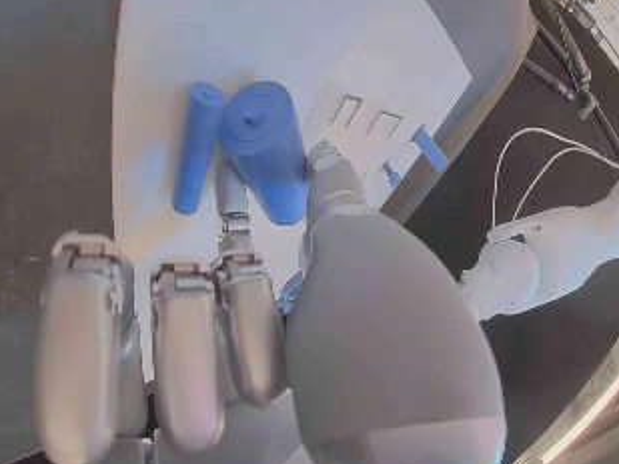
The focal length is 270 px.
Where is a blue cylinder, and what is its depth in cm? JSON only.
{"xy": [207, 105], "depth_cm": 8.9}
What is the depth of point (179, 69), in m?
0.088
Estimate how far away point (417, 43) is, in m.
0.169
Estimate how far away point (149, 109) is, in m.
0.091
